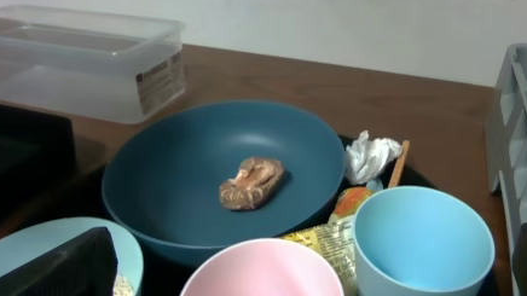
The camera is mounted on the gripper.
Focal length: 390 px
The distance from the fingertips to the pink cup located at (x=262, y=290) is 0.137m.
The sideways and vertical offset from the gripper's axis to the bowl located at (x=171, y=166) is 0.141m left and 0.132m down.
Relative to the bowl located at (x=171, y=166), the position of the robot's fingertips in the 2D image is lower.
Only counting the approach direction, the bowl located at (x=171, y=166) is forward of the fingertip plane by 0.254m.
